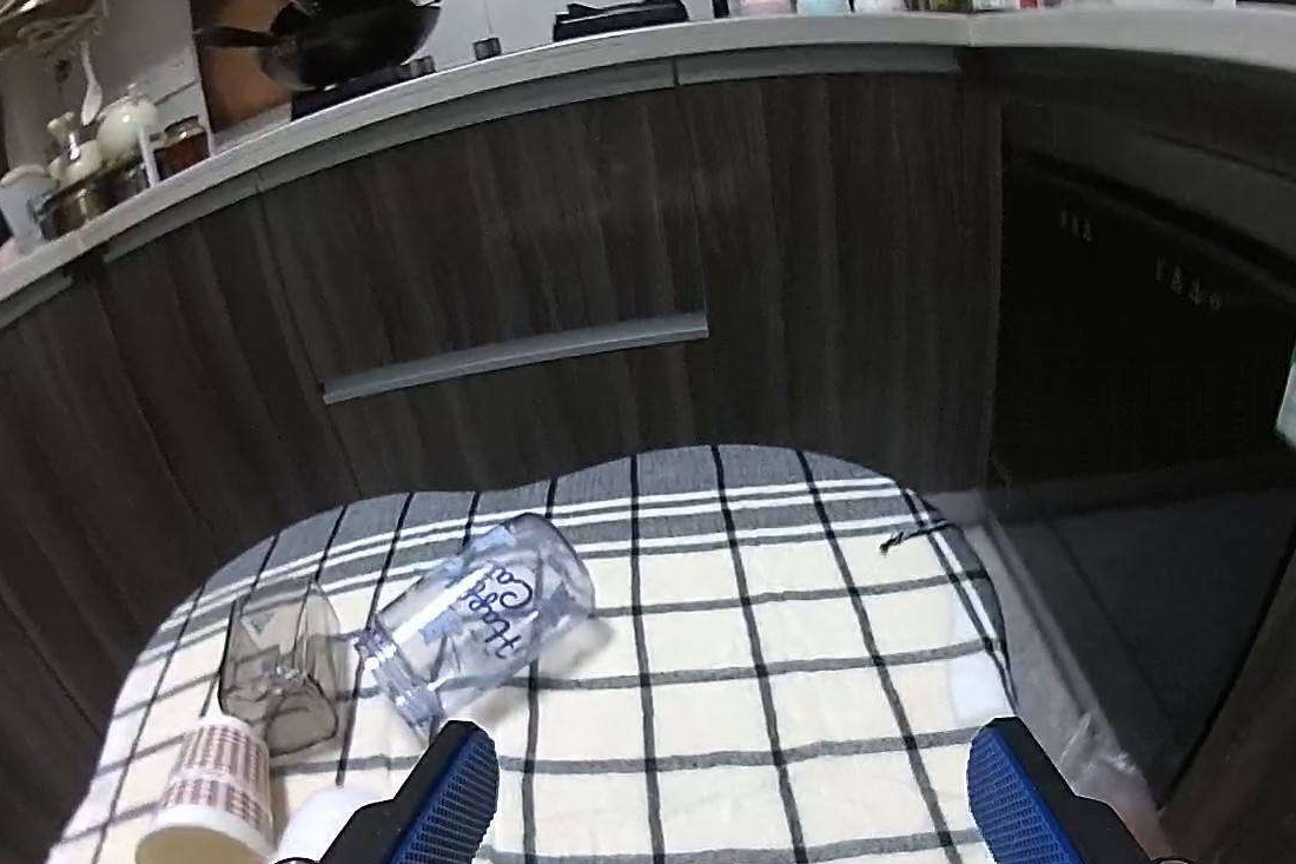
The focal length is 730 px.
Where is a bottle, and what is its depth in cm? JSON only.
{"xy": [486, 622], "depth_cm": 34.3}
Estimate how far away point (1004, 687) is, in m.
0.342
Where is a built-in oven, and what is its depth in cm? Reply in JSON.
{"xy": [1169, 340], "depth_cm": 54.1}
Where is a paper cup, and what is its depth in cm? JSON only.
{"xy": [209, 811], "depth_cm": 24.0}
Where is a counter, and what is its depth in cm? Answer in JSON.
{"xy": [603, 63], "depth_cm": 73.0}
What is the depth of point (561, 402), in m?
1.024
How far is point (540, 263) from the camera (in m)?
0.899
